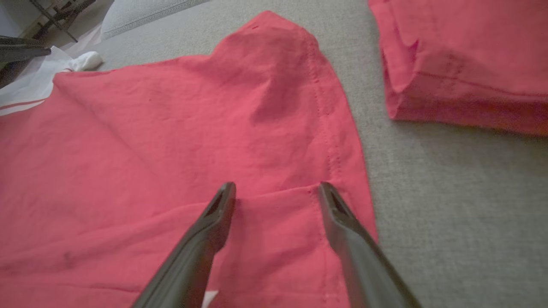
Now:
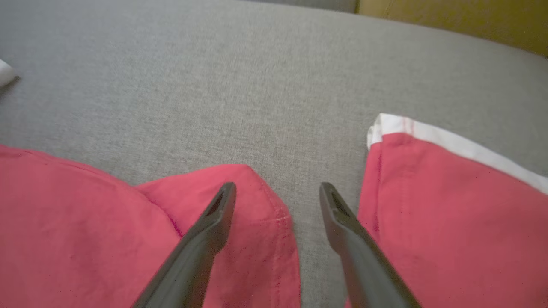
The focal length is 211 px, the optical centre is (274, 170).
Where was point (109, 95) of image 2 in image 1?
[185, 40]
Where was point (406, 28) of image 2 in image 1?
out of view
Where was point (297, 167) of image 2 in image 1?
[343, 25]
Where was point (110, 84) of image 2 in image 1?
[185, 36]
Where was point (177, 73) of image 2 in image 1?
[231, 14]
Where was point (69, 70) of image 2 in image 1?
[155, 41]
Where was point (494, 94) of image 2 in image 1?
out of view
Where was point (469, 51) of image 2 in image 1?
out of view
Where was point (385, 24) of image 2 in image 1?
out of view
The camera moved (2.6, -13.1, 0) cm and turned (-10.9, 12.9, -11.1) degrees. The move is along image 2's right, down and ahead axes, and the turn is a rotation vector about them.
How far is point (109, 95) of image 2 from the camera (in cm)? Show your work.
Same point in image 1: (185, 40)
Lens distortion: small
With the camera's turn undone = (185, 40) rotated by (10.9, -12.9, 11.1) degrees = (141, -74)
Parallax in y = -74 - 95 = -169 px
Pixels from centre = -74 - 170 = -244 px
Depth = (focal length · move down - pixels from centre · move ahead) / parallax = (211 · (-13.1) - (-244) · 0) / (-169) = (-2764.1 - 0) / (-169) = -2764.1 / (-169) = 16.4 cm
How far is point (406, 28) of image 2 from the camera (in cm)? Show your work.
Same point in image 1: out of view, so can't triangulate
Estimated depth ≈ 21.3 cm
